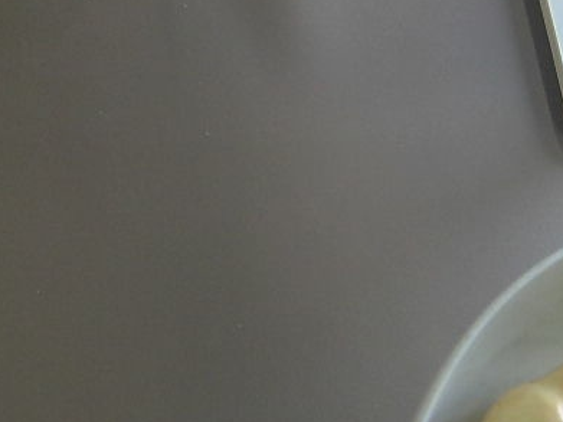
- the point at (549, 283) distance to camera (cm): 19
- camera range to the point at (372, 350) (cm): 41
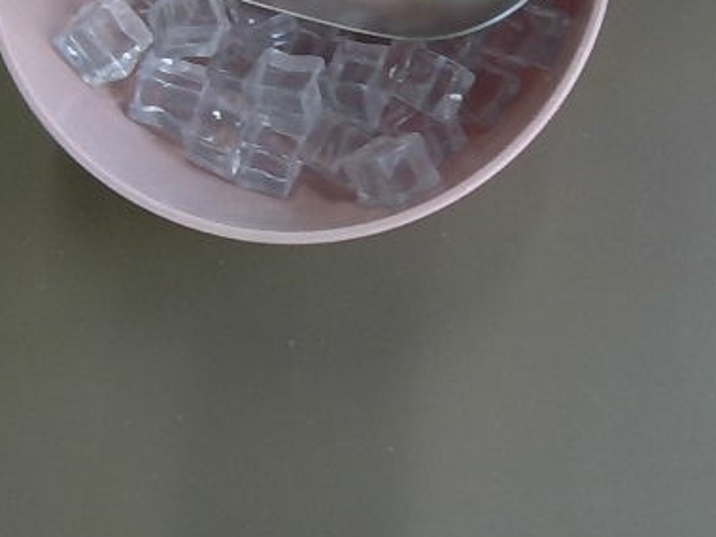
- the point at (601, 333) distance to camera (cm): 35
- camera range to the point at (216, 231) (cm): 28
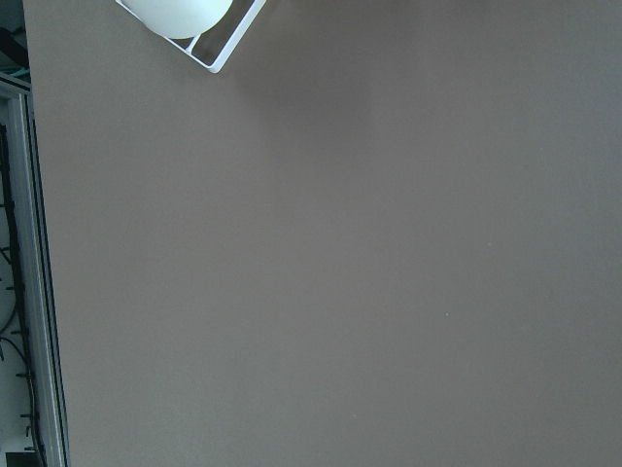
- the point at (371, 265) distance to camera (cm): 37
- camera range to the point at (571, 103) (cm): 34
